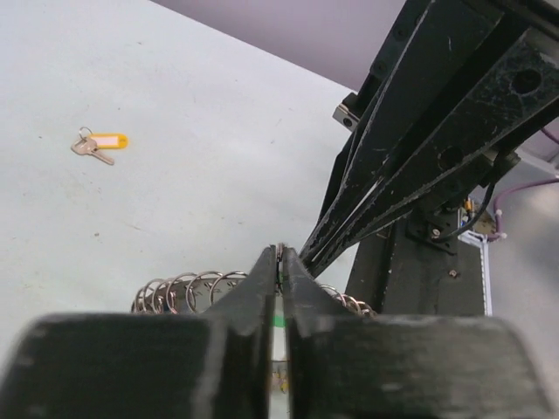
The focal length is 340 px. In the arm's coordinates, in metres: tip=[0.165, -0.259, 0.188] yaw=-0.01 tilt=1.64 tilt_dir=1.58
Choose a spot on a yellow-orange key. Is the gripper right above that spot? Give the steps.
Yellow-orange key: pixel (106, 140)
Where the gripper would land: (226, 382)
Offset right in the picture ≈ -0.179 m
Offset up in the picture ≈ 0.260 m
Picture right, in the arm's axes = (cos(yaw), sin(yaw)) = (cos(-0.01), sin(-0.01)) = (1.000, -0.010)
Picture up, in the arm's axes = (-sin(yaw), cos(yaw)) = (0.010, 1.000)
Move = offset right × picture right + offset up × picture up = -0.179 × (1.000, -0.010) + 0.260 × (0.010, 1.000) = (-0.176, 0.262) m
Target = tip + move = (0.165, -0.259) + (-0.176, 0.262) = (-0.011, 0.003) m
Distance to move = √((-0.176)² + 0.262²) = 0.316 m
Lined up (within 0.02 m)? 0.316 ≥ 0.02, so no
